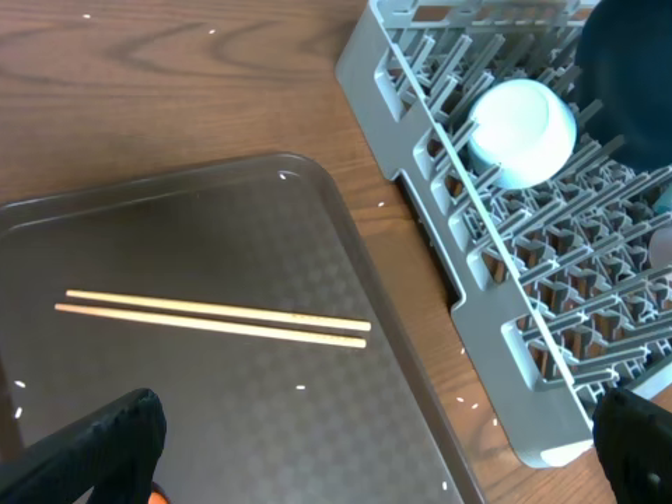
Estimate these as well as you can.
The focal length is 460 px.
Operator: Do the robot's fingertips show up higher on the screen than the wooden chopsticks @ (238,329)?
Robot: no
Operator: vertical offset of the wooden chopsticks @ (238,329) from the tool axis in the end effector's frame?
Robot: 0.148 m down
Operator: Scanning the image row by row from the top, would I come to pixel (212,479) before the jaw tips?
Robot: no
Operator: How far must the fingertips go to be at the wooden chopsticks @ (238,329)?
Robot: 0.302 m
